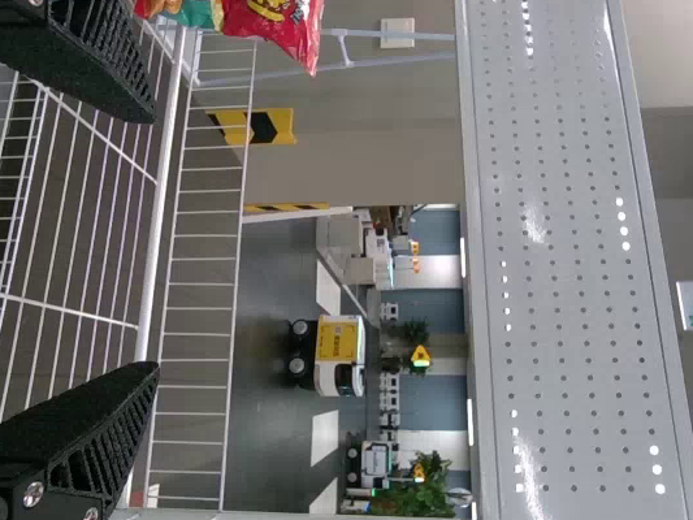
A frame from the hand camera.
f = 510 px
### In this picture, how far from the camera is pixel (445, 134)? Answer in a sentence.
By my estimate, pixel (445, 134) is 1.73 m from the camera.

### How far does the camera sit from pixel (350, 343)? Answer in a sentence.
The range from the camera to pixel (350, 343) is 4.66 m.

### From the camera's point of view, which is nearer: pixel (332, 86) or pixel (347, 174)? Answer in a sentence.
Between pixel (332, 86) and pixel (347, 174), the one that comes first in depth is pixel (332, 86).

### Between pixel (362, 203) and pixel (190, 1), which is at greater depth? Answer in a sentence.
Of the two, pixel (362, 203) and pixel (190, 1), the farther is pixel (362, 203).

### What's the depth of pixel (470, 200) in this frame? Answer in a sentence.
The camera sees pixel (470, 200) at a depth of 0.54 m.

